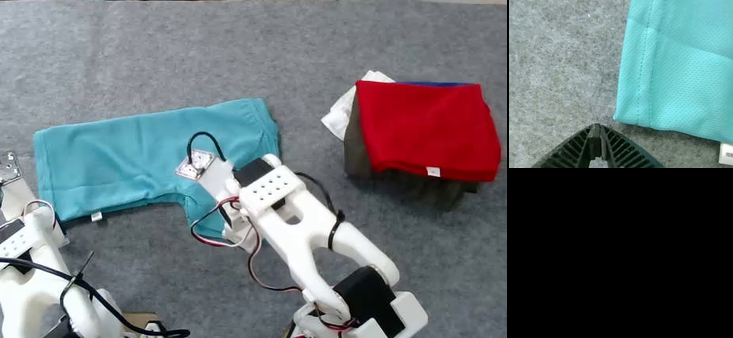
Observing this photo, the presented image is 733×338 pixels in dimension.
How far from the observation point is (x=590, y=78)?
133 mm

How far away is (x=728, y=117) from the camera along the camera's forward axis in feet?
0.39

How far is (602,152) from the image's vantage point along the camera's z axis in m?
0.11

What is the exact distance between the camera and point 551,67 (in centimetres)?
13.4

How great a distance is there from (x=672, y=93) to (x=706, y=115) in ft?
0.07

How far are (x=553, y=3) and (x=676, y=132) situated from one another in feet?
0.34

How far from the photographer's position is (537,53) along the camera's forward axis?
13.4cm

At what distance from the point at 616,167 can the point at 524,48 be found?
0.300 ft

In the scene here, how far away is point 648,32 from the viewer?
0.12 meters

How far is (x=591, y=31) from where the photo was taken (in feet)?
0.44

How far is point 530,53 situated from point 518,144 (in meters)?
0.06

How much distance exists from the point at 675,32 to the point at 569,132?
0.08 meters

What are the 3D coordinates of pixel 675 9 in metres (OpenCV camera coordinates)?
(0.028, -0.039, 0.121)

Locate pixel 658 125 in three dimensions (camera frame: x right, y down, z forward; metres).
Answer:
(0.020, 0.022, 0.120)

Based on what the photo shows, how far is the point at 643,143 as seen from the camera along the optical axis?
0.13 meters

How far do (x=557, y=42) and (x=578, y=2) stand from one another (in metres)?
0.03

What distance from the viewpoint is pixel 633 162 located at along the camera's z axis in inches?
3.69

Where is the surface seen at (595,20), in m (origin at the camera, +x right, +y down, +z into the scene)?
(-0.015, -0.037, 0.133)
